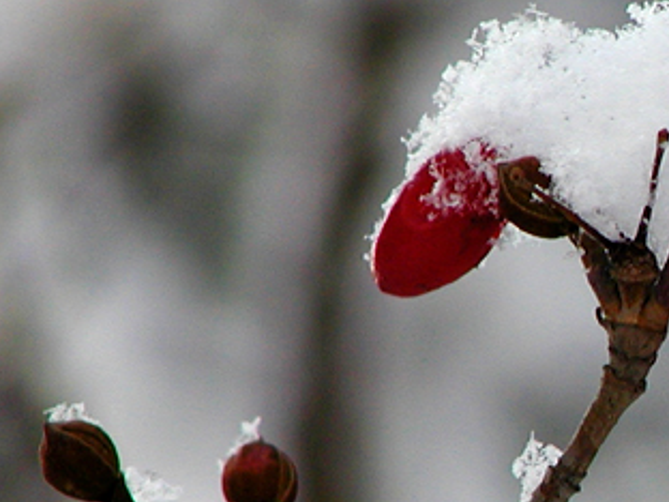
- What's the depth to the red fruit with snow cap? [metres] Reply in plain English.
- 0.154m, roughly.
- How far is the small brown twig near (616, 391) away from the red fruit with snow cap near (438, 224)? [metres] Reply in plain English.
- That's roughly 0.022m.
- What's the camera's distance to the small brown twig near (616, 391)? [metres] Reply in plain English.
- Around 0.142m.
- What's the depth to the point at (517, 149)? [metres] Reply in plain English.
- Somewhere near 0.151m.
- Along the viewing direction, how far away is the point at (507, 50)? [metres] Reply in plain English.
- About 0.158m from the camera.
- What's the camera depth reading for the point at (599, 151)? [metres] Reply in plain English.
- 0.148m, roughly.
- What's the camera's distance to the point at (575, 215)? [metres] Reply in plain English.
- Depth: 0.143m.
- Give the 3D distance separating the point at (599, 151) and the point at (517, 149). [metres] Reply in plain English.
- Roughly 0.007m in a straight line.
